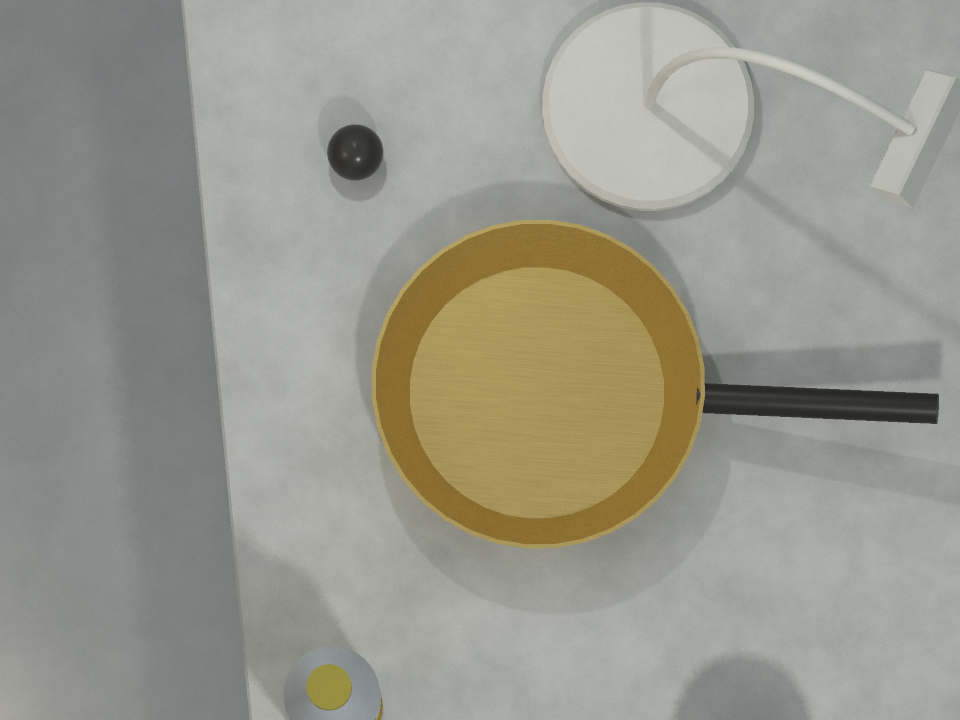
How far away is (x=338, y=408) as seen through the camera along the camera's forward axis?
2773 mm

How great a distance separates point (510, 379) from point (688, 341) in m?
0.134

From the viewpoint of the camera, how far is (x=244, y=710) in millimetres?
3605

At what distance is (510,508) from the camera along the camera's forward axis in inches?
108.57

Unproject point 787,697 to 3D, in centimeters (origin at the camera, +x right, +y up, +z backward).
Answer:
(22.1, -24.3, -274.0)

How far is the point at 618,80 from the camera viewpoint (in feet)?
9.181

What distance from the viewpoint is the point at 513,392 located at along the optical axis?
9.095 ft

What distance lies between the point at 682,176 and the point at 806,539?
0.920ft

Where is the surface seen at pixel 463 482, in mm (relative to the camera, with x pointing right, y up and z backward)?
(-12, -89, -2761)

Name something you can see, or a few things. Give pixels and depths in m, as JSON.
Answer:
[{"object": "pan", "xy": [559, 385], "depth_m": 2.773}]

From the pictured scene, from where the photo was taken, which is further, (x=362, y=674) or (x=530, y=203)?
(x=530, y=203)

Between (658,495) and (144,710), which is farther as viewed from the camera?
(144,710)

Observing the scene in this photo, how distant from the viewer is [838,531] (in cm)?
276.1

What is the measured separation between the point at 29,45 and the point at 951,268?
4.045 feet

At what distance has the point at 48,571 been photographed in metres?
3.626

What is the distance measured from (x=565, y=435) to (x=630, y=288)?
11.7 cm

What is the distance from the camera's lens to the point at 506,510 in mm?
2757

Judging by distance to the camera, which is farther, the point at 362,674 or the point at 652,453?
the point at 652,453
